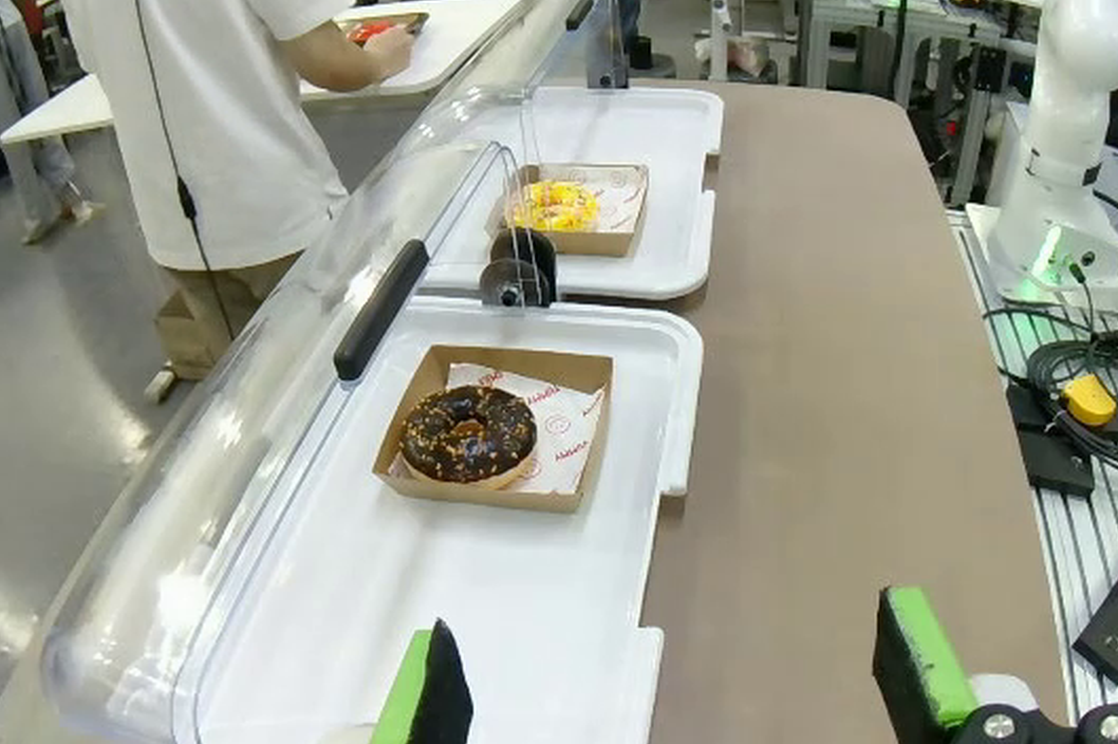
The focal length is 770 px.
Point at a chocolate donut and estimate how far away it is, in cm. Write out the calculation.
Location: (466, 436)
Opposite edges: (405, 428), (535, 442)
Span in the image = sqrt((535 - 405)^2 + (442 - 428)^2) = 131 px
Actual span ≈ 9.1 cm
Depth = focal length * actual span / span in the image = 770 * 9.1 / 131 = 53.5 cm
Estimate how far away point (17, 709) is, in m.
1.204
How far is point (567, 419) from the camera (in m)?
0.545
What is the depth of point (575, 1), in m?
0.709
